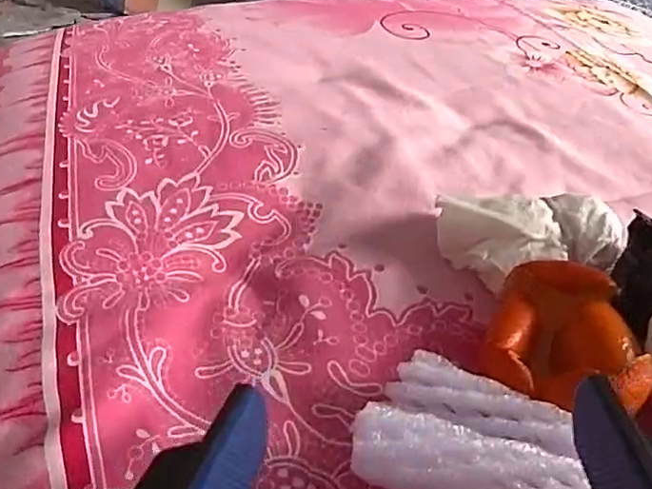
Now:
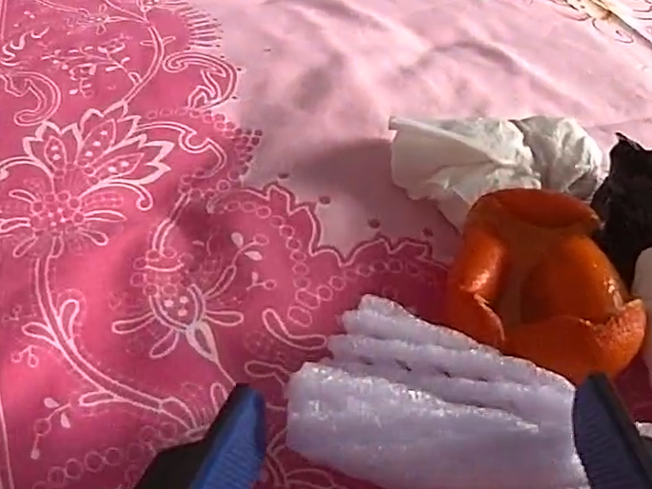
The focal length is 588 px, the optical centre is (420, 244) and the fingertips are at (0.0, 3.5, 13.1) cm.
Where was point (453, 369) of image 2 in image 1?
[490, 410]
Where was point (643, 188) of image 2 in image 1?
out of view
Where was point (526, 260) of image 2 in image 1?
[553, 322]
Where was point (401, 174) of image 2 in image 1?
[445, 247]
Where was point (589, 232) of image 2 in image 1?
[608, 298]
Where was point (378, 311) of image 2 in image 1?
[427, 363]
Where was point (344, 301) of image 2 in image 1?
[398, 355]
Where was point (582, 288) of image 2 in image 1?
[601, 345]
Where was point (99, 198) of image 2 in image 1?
[178, 260]
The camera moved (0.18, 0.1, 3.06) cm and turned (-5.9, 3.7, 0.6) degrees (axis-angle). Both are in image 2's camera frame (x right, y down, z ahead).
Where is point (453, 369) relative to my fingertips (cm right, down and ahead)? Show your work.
Same point in image 1: (490, 410)
Lens distortion: too large to triangulate
Estimated depth ≈ 13.6 cm
Right of the camera = (x - centre x) · depth / focal length = (453 - 420) · 13.6 / 588 = 0.8 cm
Down from the camera = (y - centre y) · depth / focal length = (369 - 244) · 13.6 / 588 = 2.9 cm
Offset = (right, down, depth) - fingertips = (0.8, 2.9, 13.6) - (0.0, 3.5, 13.1) = (0.8, -0.6, 0.5) cm
If I closed now, would that point be between the fingertips? maybe
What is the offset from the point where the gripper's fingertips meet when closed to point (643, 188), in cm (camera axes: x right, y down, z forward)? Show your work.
Same point in image 1: out of view, so can't triangulate
Estimated depth ≈ 18.1 cm
Right of the camera ≈ 7.3 cm
Down from the camera ≈ -1.8 cm
Offset = (right, down, depth) - fingertips = (7.3, -1.8, 18.1) - (0.0, 3.5, 13.1) = (7.3, -5.3, 5.0) cm
If I closed now, would that point be between the fingertips? no
